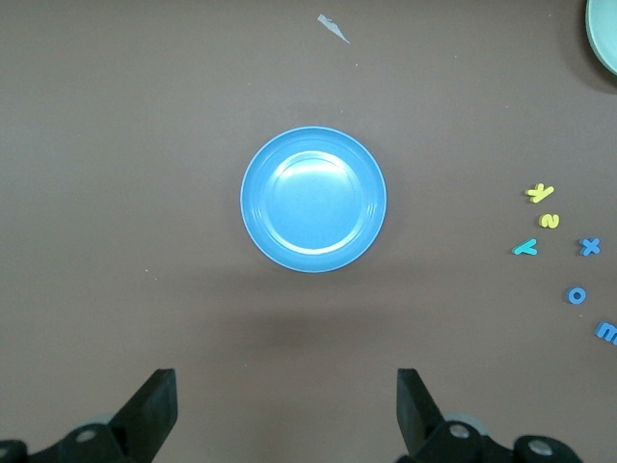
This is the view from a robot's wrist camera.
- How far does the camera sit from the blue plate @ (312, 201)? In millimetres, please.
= 522
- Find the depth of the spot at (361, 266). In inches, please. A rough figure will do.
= 21
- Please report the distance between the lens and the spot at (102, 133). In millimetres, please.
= 517
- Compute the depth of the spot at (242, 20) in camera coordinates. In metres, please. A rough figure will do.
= 0.50
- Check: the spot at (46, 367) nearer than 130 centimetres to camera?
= Yes.
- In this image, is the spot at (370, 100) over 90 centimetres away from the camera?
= No.
